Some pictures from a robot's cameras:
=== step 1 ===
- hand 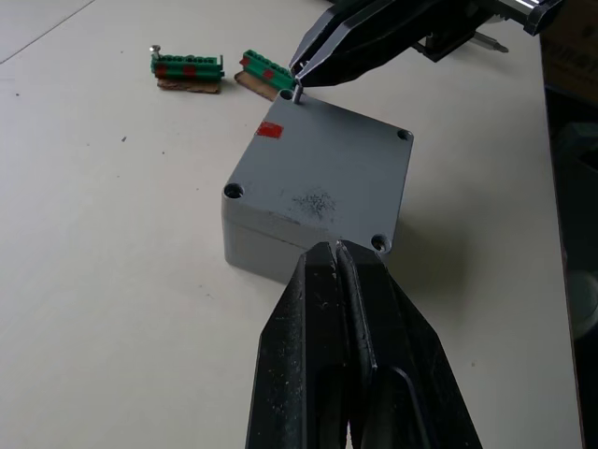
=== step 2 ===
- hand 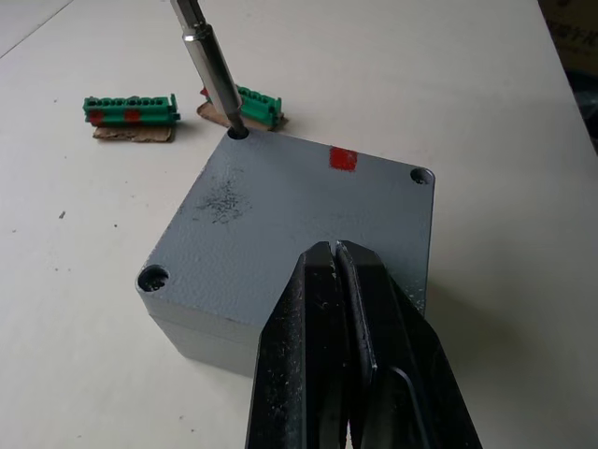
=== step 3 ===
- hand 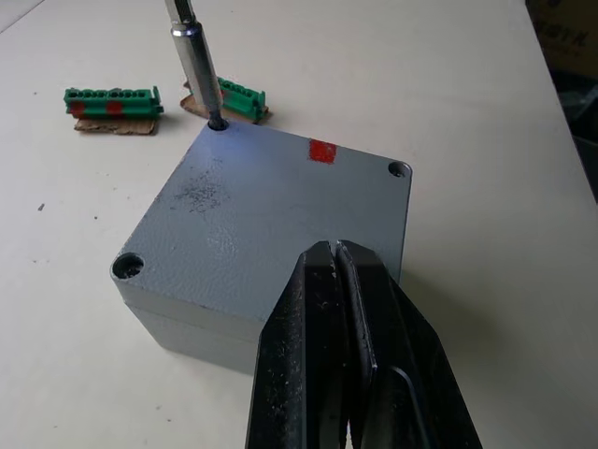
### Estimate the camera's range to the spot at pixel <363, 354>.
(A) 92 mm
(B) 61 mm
B

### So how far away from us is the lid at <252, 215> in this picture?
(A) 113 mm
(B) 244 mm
A

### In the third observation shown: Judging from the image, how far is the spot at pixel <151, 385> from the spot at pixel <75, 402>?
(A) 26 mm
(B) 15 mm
A

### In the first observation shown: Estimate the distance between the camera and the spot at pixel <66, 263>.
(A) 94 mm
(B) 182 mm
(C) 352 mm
B

